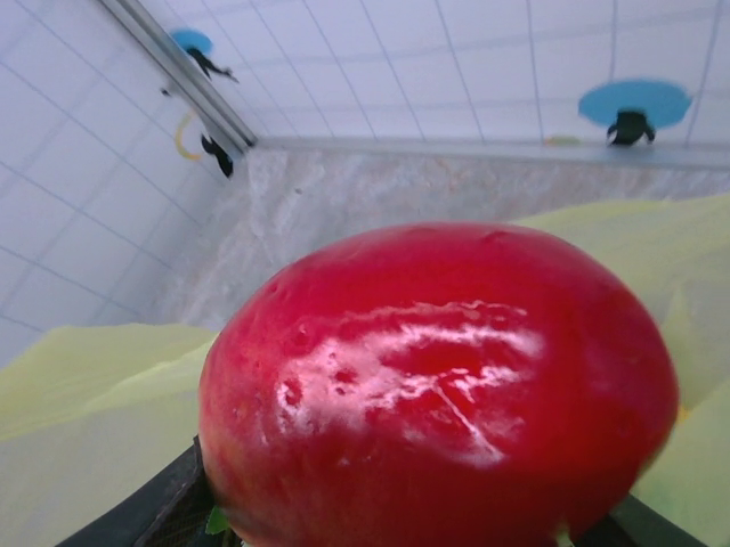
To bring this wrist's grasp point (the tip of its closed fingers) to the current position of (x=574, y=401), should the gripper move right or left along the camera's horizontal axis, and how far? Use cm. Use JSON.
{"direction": "right", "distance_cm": 2.0}

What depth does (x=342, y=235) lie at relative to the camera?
1.708ft

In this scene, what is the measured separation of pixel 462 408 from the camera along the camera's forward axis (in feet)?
0.15

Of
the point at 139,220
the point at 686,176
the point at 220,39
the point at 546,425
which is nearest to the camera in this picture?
the point at 546,425

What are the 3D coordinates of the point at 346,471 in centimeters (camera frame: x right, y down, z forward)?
(-0.3, 2.2, 5.0)

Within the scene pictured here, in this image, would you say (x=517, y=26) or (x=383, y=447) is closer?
(x=383, y=447)

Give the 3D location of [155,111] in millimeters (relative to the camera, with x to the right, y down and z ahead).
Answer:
(-308, -235, 638)

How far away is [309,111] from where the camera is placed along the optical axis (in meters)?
0.62

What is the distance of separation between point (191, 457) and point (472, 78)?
0.46m

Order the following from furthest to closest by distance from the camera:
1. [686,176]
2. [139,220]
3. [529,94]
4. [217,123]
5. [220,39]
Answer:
[217,123] > [139,220] > [220,39] > [529,94] > [686,176]

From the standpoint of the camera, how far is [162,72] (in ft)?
2.06

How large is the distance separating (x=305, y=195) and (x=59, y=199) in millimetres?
310

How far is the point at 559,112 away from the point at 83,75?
569 mm

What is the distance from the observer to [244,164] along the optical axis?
0.69 meters

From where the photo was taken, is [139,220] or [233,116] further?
[233,116]

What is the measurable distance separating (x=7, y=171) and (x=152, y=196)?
0.576 ft

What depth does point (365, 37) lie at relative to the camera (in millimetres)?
463

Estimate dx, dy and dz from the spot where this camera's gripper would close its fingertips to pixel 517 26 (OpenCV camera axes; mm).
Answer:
(126, -249, 288)

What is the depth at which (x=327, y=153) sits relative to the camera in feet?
2.00

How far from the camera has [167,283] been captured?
62.6cm

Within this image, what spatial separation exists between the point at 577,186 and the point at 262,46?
0.40m

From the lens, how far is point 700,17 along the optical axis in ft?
1.04

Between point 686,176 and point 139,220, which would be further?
point 139,220

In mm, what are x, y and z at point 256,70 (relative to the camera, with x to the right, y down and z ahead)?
(-150, -271, 589)

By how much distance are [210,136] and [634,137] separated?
1.951 ft

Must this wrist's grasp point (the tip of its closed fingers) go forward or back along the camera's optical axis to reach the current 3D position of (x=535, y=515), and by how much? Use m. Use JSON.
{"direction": "back", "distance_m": 0.045}

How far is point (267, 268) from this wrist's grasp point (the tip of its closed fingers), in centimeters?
47.3
